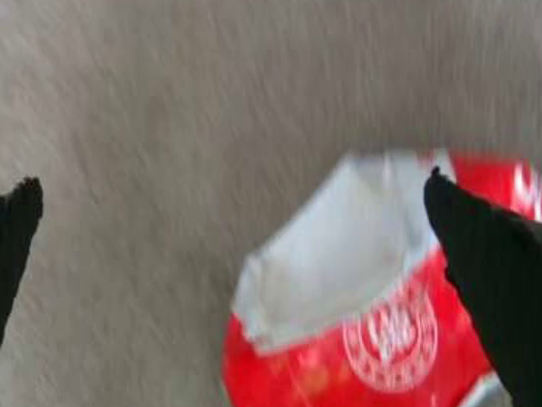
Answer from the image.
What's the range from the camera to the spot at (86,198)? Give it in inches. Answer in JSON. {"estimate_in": 11.2}
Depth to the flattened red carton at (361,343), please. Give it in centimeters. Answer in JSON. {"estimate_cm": 21.7}
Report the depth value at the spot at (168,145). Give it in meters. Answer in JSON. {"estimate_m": 0.272}
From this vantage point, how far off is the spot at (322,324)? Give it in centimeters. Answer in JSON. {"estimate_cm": 22.0}
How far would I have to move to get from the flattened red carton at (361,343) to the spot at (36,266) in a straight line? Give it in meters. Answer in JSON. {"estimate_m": 0.209}
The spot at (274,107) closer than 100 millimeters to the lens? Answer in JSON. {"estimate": false}
